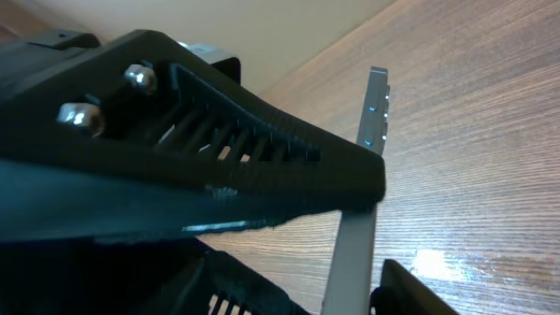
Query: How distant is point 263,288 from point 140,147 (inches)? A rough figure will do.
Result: Approx. 4 inches.
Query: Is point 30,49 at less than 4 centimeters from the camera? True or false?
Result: False.
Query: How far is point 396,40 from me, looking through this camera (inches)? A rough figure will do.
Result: Approx. 17 inches.
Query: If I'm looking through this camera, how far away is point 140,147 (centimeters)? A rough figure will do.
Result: Approx. 7 centimeters.
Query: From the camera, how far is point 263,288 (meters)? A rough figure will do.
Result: Approx. 0.14 meters.
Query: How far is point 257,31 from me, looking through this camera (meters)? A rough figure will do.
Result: Approx. 0.65 meters.
